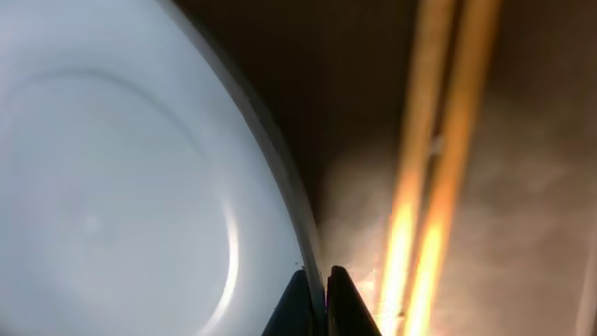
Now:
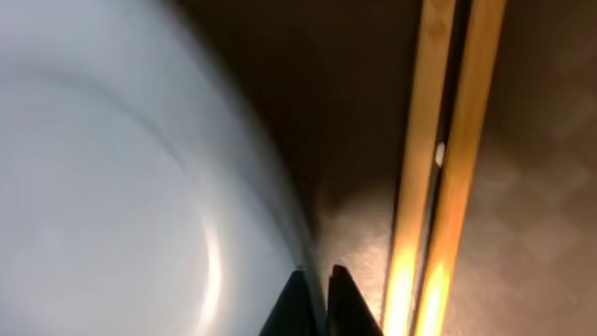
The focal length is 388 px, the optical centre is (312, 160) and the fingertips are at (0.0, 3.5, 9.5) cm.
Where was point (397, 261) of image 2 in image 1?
[396, 218]
